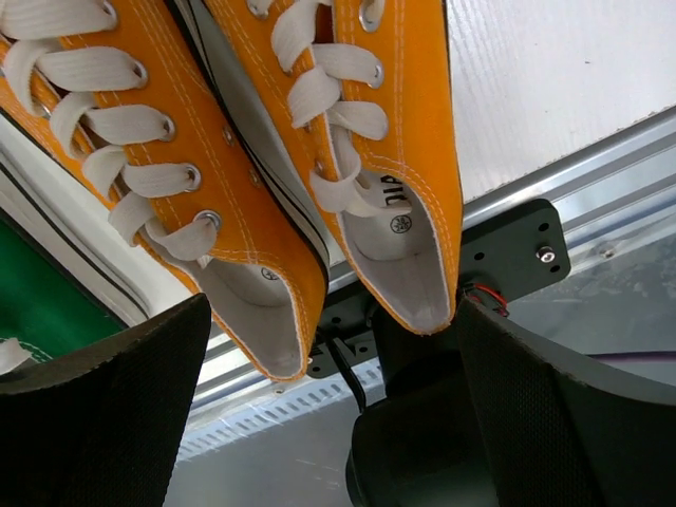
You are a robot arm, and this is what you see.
<question>Work out how far the point at 316,412 is from the camera's viewpoint. (in cm) Format: JSON</question>
<answer>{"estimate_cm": 37.4}</answer>
<question>For the log: distance between the point at 316,412 and the point at 548,96? (in cm) Format: JSON</question>
<answer>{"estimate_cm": 30.7}</answer>
<question>what is distance of the point at 1,119 to the camera
(in cm) Format: JSON</question>
<answer>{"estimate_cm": 17.9}</answer>
<question>is the point at 279,453 closer than 80 cm to the camera
Format: JSON</question>
<answer>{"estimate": true}</answer>
<question>What's the depth to the point at 633,225? (in cm) Format: JSON</question>
<answer>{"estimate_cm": 26.2}</answer>
<question>Depth reading at the point at 548,96? (in cm) Format: JSON</question>
<answer>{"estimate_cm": 20.3}</answer>
<question>Let me know the depth of the point at 202,48. (in cm) Format: JSON</question>
<answer>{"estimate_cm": 16.4}</answer>
<question>Estimate depth: the point at 413,97. (in cm) Format: JSON</question>
<answer>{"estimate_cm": 12.9}</answer>
